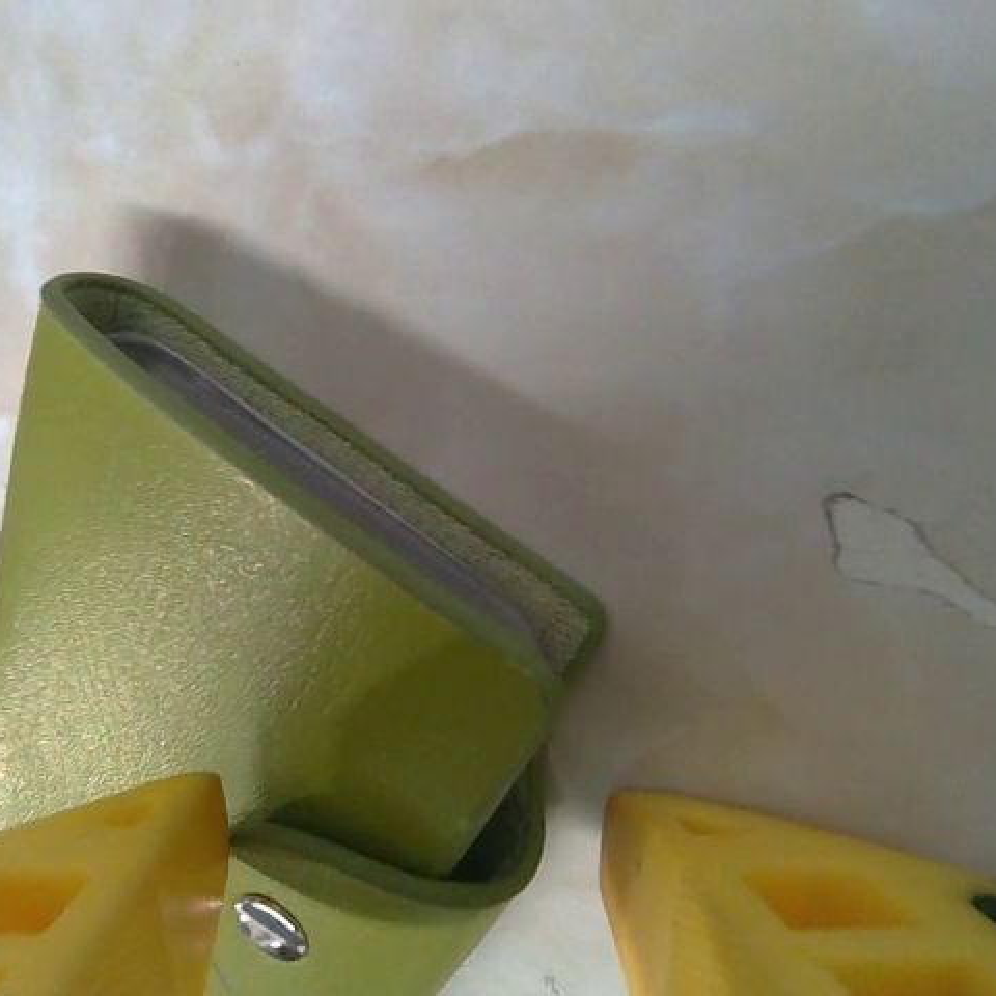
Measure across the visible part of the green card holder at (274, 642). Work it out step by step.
True span ≈ 7.6 cm
Edge pixels: (5, 529), (536, 858)
Span in pixels = √((536 − 5)² + (858 − 529)²) = 625 px
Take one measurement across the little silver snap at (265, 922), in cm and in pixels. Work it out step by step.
True span ≈ 1.1 cm
Edge pixels: (241, 898), (301, 958)
Span in pixels = √((301 − 241)² + (958 − 898)²) = 85 px
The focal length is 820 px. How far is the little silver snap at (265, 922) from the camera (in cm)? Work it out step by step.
Distance = focal length × true span ÷ span in pixels = 820 × 1.1 ÷ 85 = 10.6 cm
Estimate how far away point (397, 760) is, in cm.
8.2
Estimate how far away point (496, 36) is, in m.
0.075
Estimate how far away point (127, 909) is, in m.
0.064
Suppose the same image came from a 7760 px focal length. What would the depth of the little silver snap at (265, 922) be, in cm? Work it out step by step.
Distance = focal length × true span ÷ span in pixels = 7760 × 1.1 ÷ 85 = 100.4 cm
